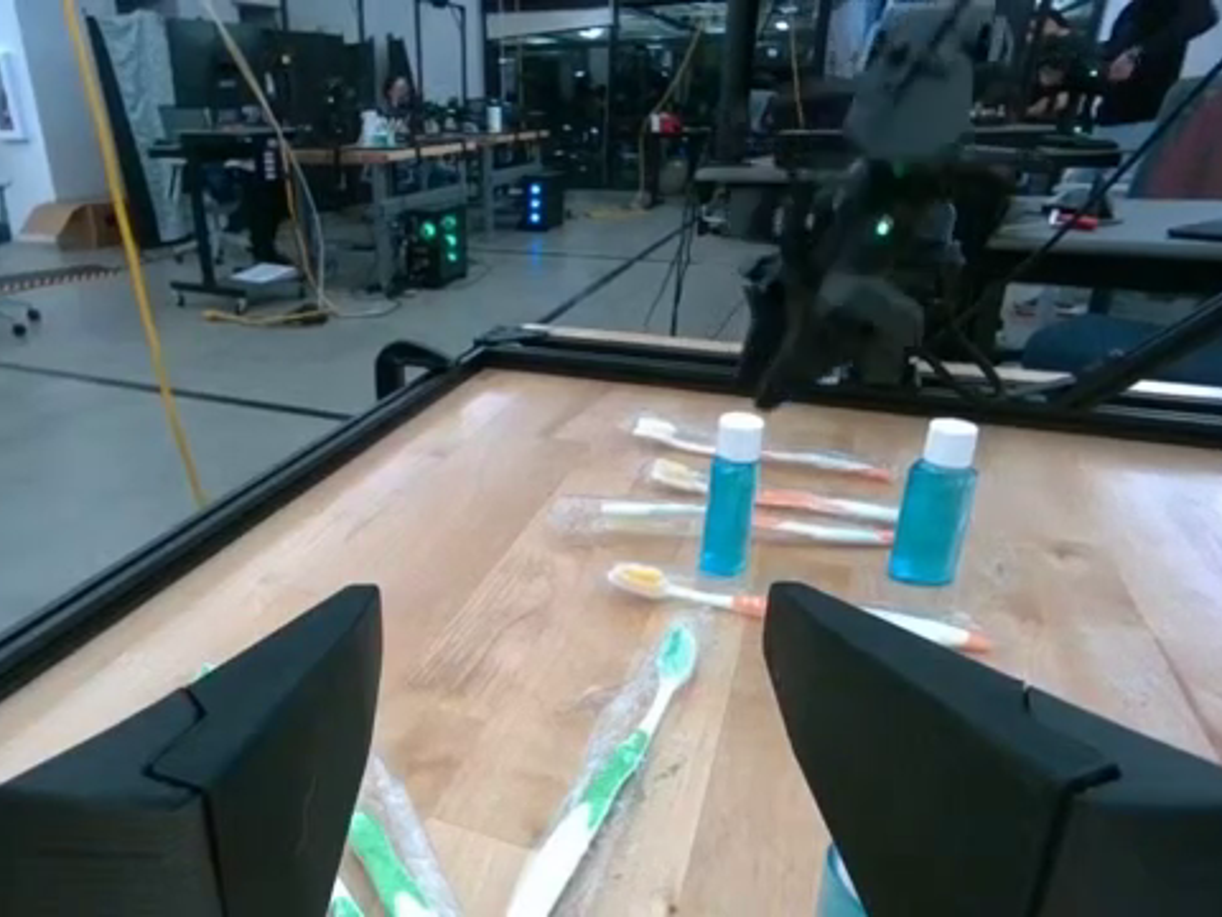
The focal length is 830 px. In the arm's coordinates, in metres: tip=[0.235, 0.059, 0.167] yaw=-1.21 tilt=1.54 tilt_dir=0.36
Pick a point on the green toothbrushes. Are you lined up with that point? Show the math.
Green toothbrushes: at (614, 778)
Going straight down, the gripper lands: below the picture
Error right in the picture ≈ 0.033 m
Error up in the picture ≈ 0.159 m
Picture right, in the arm's axes = (cos(yaw), sin(yaw)) = (cos(-1.21), sin(-1.21)) = (0.353, -0.936)
Picture up, in the arm's axes = (-sin(yaw), cos(yaw)) = (0.936, 0.353)
Move = error right · picture right + error up · picture up = 0.033 · (0.353, -0.936) + 0.159 · (0.936, 0.353) = (0.160, 0.025) m
New position = tip + move = (0.235, 0.059) + (0.160, 0.025) = (0.395, 0.084) m
Length of the move = √(0.160² + 0.025²) = 0.162 m
Lined up (within 0.02 m)? 0.162 ≥ 0.02, so no
